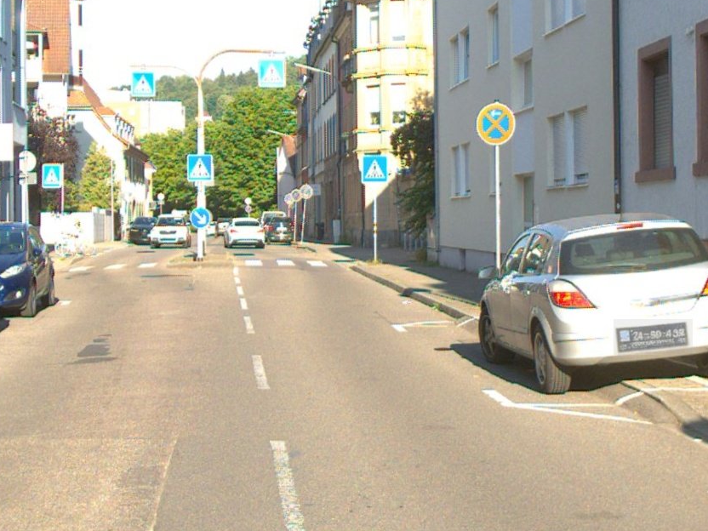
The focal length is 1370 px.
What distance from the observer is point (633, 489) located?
792 cm

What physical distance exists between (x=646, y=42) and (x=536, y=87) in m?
7.29

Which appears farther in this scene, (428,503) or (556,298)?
(556,298)

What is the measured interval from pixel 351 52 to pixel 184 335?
154ft

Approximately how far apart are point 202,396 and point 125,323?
9113 millimetres

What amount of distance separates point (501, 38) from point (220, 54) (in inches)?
524

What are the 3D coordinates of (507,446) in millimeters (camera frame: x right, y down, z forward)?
(1051, 1175, 9467)

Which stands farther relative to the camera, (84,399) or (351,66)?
(351,66)

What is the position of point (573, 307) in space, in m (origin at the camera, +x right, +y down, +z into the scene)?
(1.87, 0.34, 11.75)

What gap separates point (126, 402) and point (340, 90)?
63923 millimetres

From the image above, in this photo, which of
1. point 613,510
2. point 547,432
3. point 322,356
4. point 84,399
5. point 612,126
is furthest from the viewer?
point 612,126

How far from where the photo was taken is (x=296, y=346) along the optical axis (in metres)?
16.5

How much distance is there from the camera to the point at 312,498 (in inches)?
299

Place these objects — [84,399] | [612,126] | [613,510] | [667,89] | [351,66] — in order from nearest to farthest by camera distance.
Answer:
[613,510] < [84,399] < [667,89] < [612,126] < [351,66]

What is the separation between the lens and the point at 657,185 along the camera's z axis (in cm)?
1933

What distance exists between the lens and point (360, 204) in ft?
210

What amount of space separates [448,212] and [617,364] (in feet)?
79.6

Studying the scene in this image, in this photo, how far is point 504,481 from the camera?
818 cm

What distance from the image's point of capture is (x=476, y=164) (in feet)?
110

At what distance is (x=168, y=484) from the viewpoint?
801 centimetres

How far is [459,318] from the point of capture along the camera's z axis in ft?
69.8

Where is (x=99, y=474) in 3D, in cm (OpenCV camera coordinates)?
(-155, 121, 837)

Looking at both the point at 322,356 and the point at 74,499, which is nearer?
the point at 74,499
